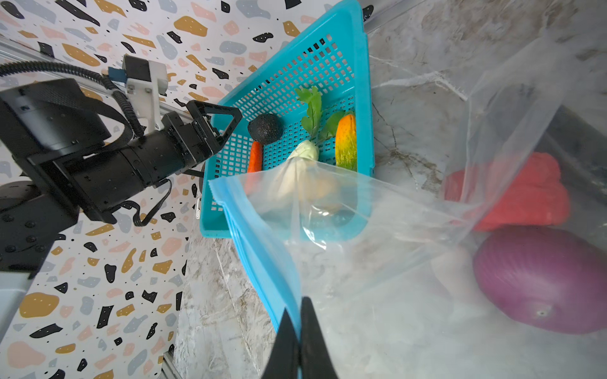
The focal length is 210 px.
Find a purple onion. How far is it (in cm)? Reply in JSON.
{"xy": [540, 271], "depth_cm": 15.9}
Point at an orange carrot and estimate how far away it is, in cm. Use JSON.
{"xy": [256, 158], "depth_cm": 45.9}
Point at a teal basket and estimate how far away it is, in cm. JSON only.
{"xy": [323, 59], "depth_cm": 31.1}
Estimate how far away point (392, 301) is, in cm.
25.7
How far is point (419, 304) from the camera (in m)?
0.238
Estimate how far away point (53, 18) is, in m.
0.417
